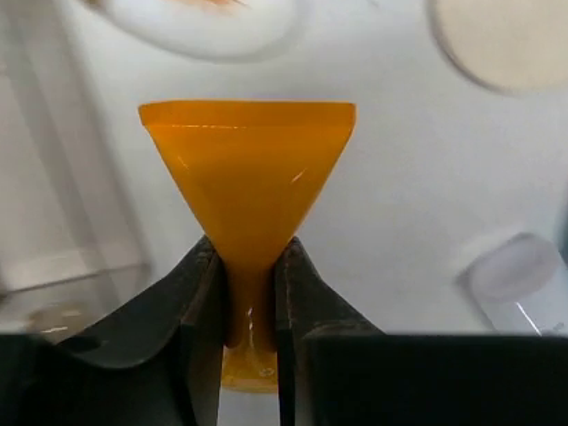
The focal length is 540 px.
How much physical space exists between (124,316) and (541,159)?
23.2 cm

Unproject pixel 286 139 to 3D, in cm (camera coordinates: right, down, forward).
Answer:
(0.0, -1.6, 11.5)

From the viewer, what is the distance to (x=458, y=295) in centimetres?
28.8

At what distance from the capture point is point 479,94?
0.247 m

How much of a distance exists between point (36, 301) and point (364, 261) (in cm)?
16.3

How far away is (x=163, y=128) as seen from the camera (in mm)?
116

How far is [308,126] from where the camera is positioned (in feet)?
0.373

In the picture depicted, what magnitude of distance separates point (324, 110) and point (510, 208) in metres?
0.187

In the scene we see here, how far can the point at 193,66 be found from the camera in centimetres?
23.7

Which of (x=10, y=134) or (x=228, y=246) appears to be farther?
(x=10, y=134)

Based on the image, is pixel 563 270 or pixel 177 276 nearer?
pixel 177 276

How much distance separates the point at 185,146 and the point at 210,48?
0.114 metres

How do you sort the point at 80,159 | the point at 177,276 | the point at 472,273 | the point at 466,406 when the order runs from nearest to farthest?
1. the point at 466,406
2. the point at 177,276
3. the point at 80,159
4. the point at 472,273

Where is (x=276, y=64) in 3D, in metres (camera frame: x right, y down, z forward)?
(-0.003, -0.066, 0.238)

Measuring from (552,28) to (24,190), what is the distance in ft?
0.817

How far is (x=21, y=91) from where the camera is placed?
9.36 inches

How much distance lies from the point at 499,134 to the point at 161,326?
0.708 ft

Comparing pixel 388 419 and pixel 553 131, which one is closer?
pixel 388 419

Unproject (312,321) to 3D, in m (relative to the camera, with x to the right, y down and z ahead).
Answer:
(0.004, 0.017, 0.086)

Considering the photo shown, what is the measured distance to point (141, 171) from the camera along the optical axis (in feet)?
0.837

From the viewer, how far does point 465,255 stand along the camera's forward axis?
0.915 feet

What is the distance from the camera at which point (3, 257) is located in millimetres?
269

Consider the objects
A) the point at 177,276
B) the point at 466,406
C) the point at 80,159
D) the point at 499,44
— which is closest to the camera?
the point at 466,406
